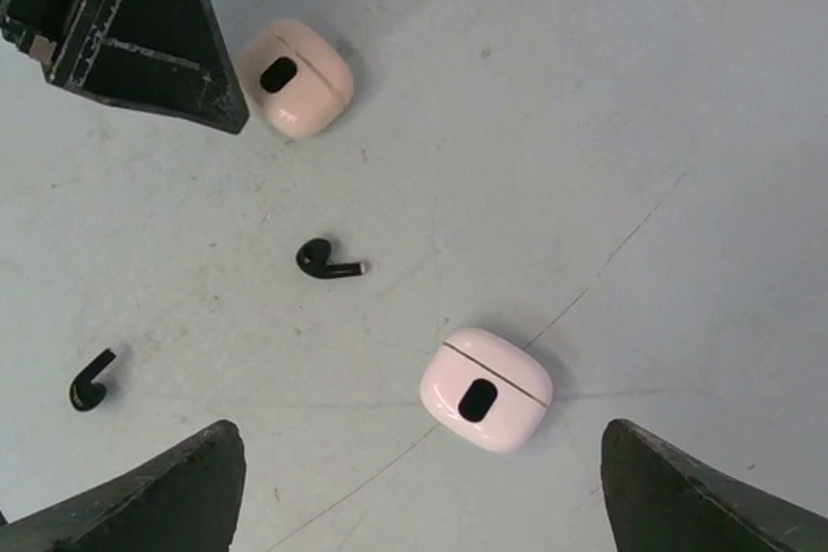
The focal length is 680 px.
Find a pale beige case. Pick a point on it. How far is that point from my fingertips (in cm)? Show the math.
Where the fingertips would meet: pixel (418, 436), depth ≈ 14.9 cm
Pale beige case: pixel (311, 100), depth ≈ 31.0 cm
Forward = object depth - fingertip depth = 31.0 - 14.9 = 16.1 cm
Right of the fingertips ≈ -5.0 cm
Down from the fingertips ≈ -13.4 cm
Total distance = sqrt(forward^2 + right^2 + down^2) = sqrt(16.1^2 + (-5.0)^2 + (-13.4)^2) = 21.5 cm
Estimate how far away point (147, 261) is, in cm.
33.0
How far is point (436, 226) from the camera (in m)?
0.319
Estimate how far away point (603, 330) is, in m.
0.307
